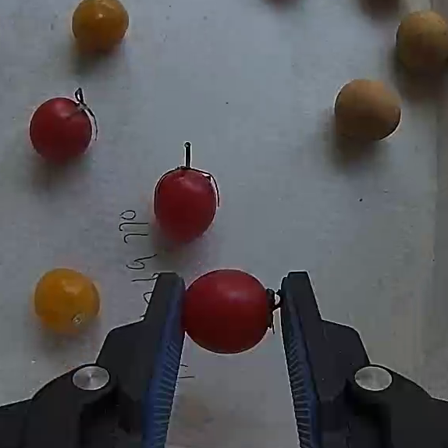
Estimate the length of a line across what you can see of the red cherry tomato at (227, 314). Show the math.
True size ~ 2.2 cm
Edges: (227, 269), (227, 353)
Size in the image = 353 - 269 = 84 px
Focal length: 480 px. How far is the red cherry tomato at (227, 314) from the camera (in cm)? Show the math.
Depth = focal length * true size / size in the image = 480 * 2.2 / 84 = 12.6 cm
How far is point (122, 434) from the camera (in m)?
0.068
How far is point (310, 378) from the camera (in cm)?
8.0
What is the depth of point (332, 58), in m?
0.197
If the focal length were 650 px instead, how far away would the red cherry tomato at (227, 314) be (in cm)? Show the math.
Depth = focal length * true size / size in the image = 650 * 2.2 / 84 = 17.0 cm
